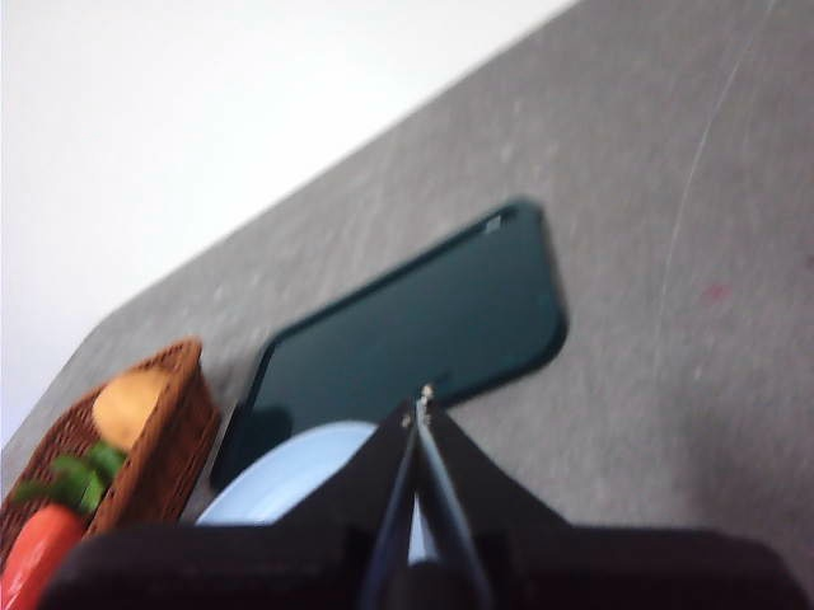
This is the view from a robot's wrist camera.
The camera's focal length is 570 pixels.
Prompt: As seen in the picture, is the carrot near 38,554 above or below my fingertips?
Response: The carrot near 38,554 appears below the fingertips in the picture.

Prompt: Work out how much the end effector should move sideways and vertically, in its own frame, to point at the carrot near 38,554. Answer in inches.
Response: Go 10.3 in left and 9.1 in down.

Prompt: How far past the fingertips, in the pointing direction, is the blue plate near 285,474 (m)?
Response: Roughly 0.158 m.

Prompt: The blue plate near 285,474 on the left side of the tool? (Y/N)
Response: Y

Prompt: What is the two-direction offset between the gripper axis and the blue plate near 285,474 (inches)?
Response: Go 2.9 in left and 5.2 in down.

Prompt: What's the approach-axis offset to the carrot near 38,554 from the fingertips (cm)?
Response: That'd be 20.1 cm.

